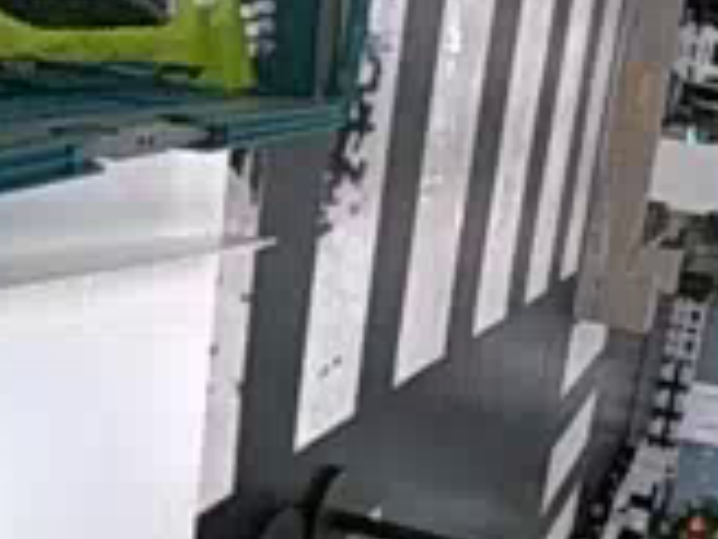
how about pixel (435, 343), is it farther than 200 cm from the camera
True or false? Answer: true
Estimate depth: pixel (348, 212). Answer: 277 cm
Estimate the camera's range to pixel (444, 54). Answer: 321 cm
